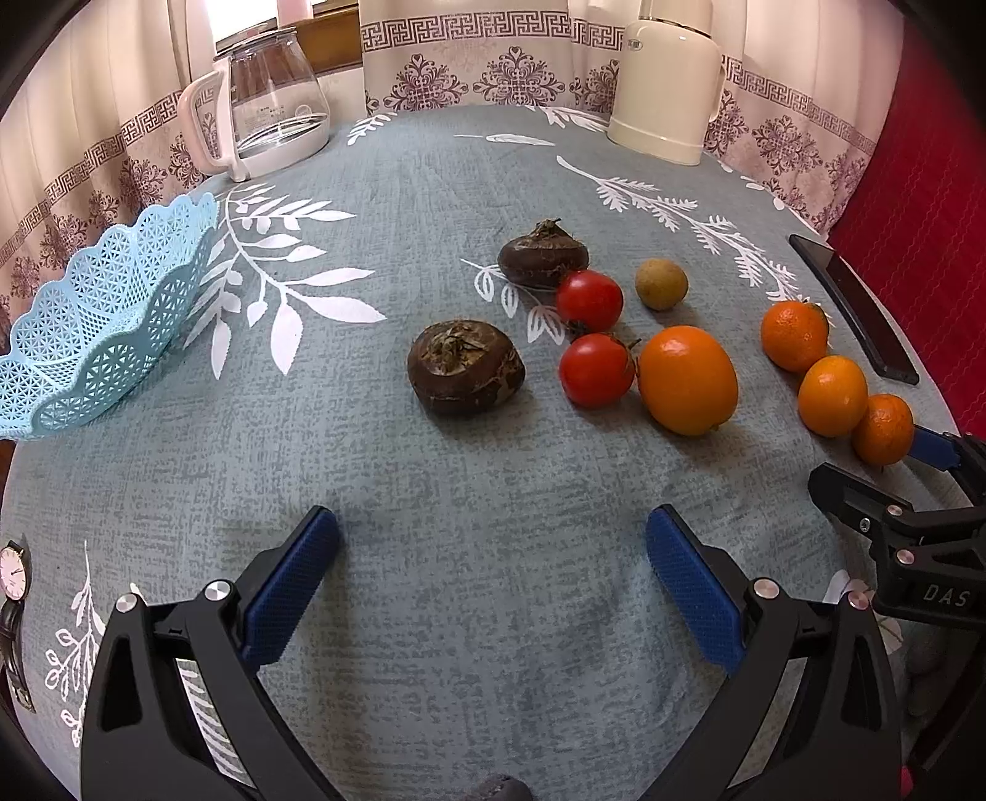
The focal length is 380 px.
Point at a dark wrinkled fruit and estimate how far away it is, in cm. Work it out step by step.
Position in the image: (463, 365)
Edge pixels: (408, 377), (519, 355)
Apparent size = sqrt((519 - 408)^2 + (377 - 355)^2) = 113 px
Physical size ≈ 3.9 cm
Distance = focal length * physical size / apparent size = 380 * 3.9 / 113 = 13.1 cm
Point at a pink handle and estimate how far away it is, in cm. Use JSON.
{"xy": [207, 168], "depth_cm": 27.8}
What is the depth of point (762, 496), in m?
0.111
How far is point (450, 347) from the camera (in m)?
0.127
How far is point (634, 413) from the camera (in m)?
0.134
